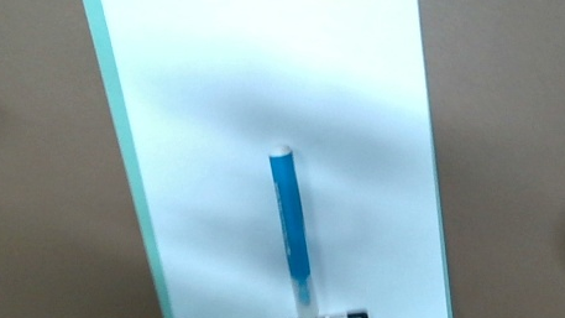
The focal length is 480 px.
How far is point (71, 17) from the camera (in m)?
0.334
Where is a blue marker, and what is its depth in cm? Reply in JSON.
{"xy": [283, 171], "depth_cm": 33.5}
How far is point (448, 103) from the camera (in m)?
0.326
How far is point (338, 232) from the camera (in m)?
0.352
